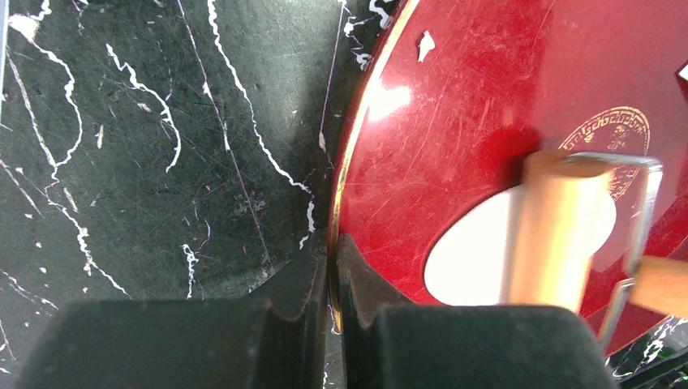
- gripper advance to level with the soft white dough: 0.5 centimetres
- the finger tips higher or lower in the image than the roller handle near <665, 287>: higher
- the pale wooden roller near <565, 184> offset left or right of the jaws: 9.3 centimetres to the right
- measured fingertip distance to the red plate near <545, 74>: 11.0 centimetres
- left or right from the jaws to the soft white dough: right
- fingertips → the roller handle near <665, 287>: 14.0 centimetres
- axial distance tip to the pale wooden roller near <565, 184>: 1.1 centimetres
